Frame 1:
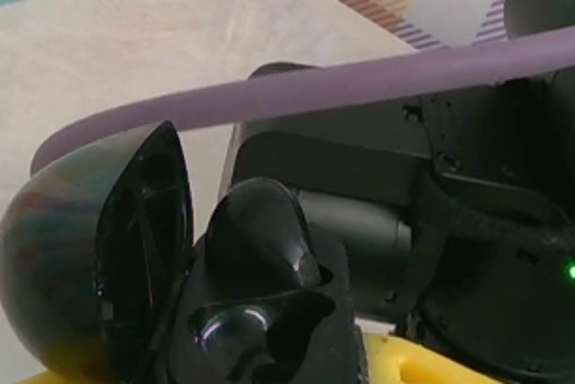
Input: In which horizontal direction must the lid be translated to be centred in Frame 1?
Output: right
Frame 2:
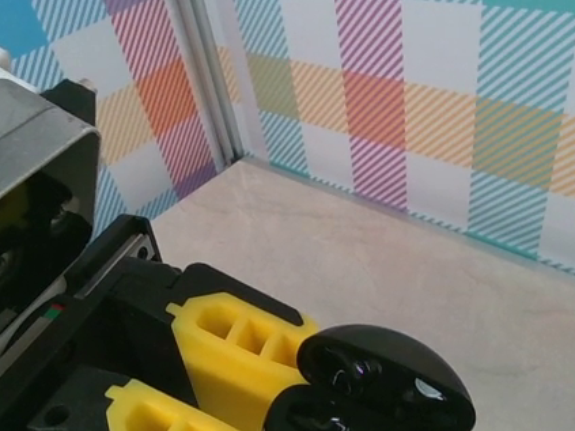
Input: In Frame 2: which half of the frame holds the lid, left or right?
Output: right
